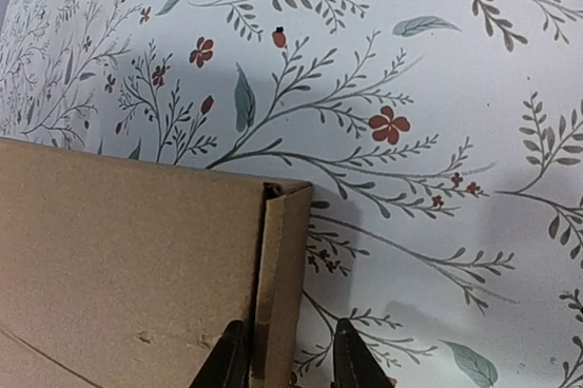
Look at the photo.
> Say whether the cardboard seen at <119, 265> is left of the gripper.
Yes.
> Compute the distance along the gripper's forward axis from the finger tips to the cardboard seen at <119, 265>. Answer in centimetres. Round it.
2 cm or so.
